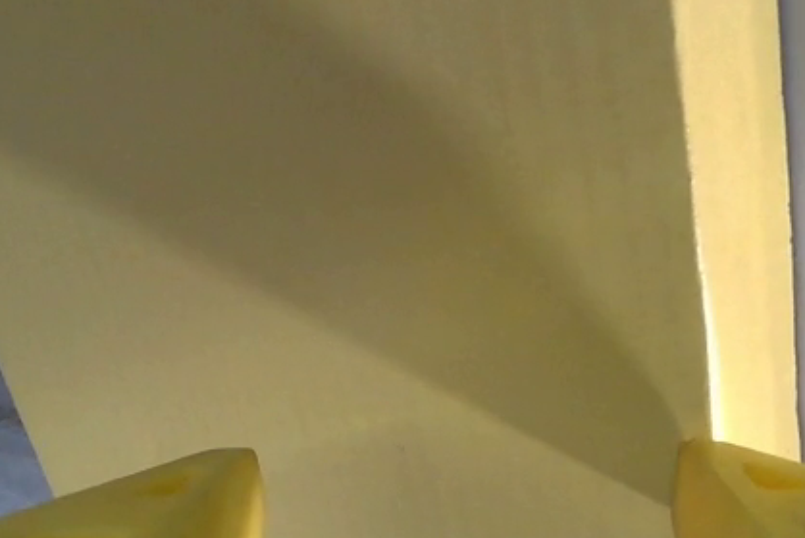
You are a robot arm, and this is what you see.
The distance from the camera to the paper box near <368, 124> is 8.9 cm.
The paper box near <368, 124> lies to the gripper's left.
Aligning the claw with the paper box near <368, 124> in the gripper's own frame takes 1.1 cm to the left and 4.1 cm up.
